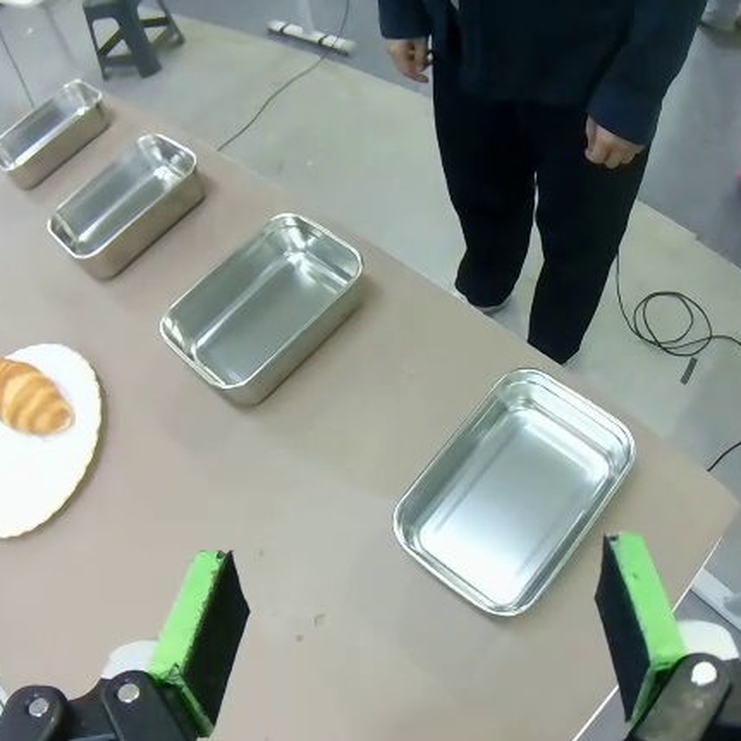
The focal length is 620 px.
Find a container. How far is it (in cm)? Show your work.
Location: (501, 508)
Edges: (446, 581), (582, 400)
Span in pixels = sqrt((582 - 446)^2 + (581 - 400)^2) = 226 px
Actual span ≈ 18.4 cm
Distance = focal length * actual span / span in pixels = 620 * 18.4 / 226 = 50.5 cm
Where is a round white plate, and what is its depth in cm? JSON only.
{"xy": [9, 480], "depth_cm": 56.8}
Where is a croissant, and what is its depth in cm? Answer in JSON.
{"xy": [28, 403], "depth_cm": 56.7}
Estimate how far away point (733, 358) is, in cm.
152.7
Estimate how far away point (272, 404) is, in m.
0.575
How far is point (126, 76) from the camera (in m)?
2.352
